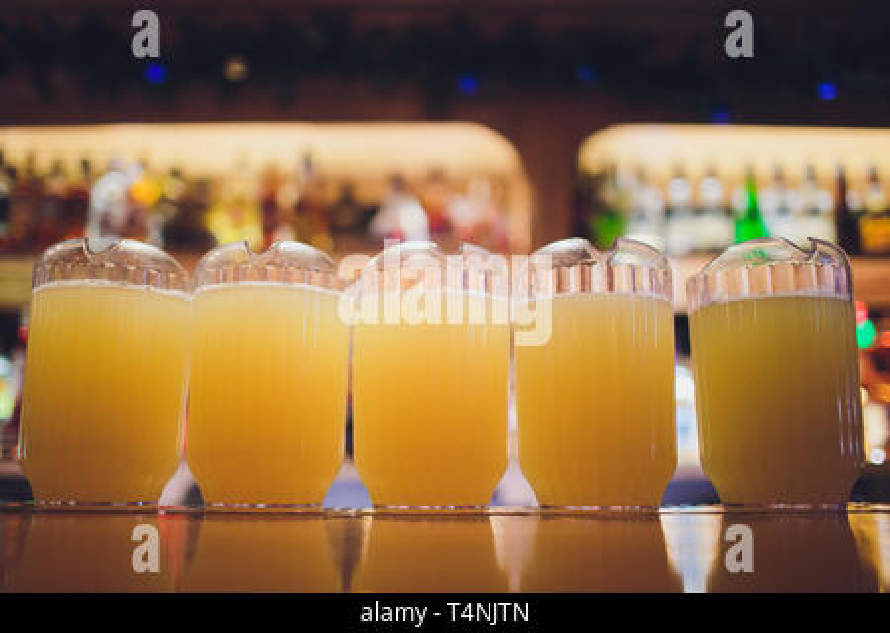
- the point at (133, 303) z distance from camera: 4 feet
- depth reading for the green bottle at pixel (610, 212): 11 feet
- the liquor bottle on shelf at pixel (24, 208) camera distance: 11 feet
- distance camera to the point at (355, 224): 11 feet
- straight-line distance the green bottle at pixel (610, 212) to the liquor bottle on shelf at pixel (24, 208): 6 feet
